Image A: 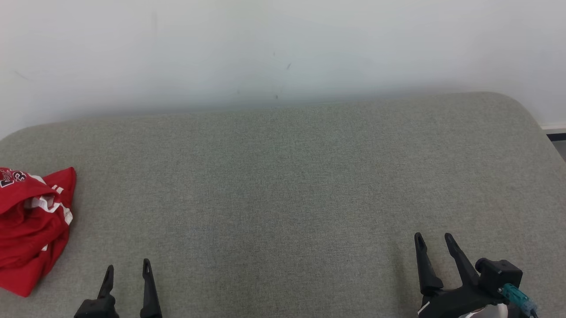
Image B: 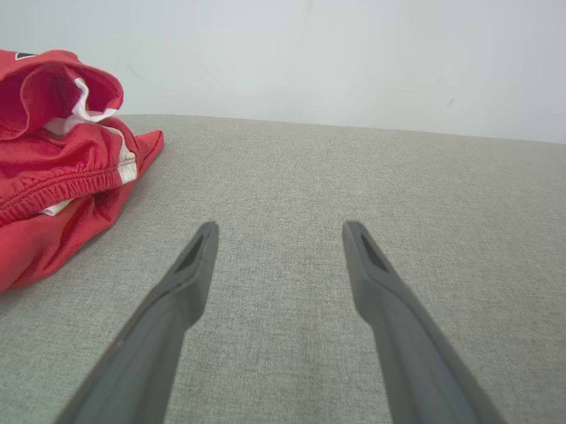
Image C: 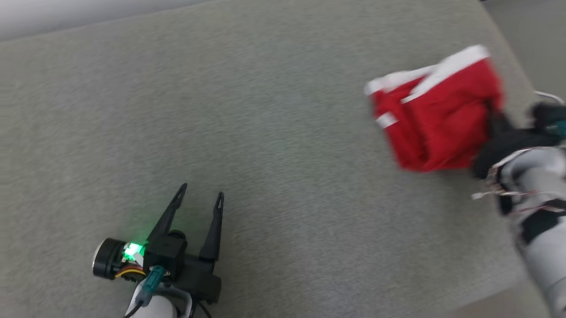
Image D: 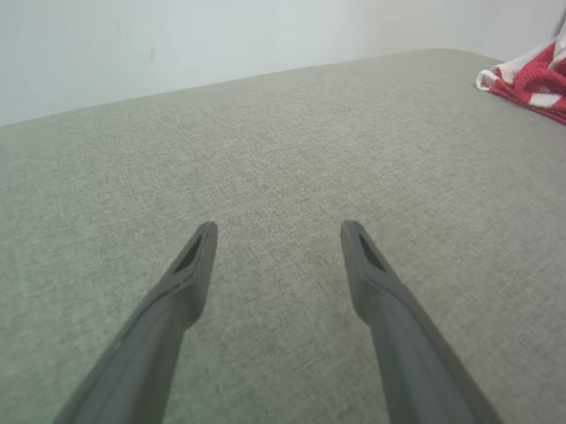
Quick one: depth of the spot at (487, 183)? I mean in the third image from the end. ~30.4cm
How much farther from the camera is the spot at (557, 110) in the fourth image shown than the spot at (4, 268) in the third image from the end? 8.6cm
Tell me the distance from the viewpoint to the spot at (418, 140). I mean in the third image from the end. ~39.4cm
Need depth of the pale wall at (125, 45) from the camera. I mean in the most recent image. ~41.8cm
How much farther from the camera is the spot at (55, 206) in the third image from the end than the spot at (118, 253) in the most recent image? 7.2cm
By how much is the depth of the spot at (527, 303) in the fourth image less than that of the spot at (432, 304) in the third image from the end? 7.5cm
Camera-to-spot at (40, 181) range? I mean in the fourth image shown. ~15.2cm
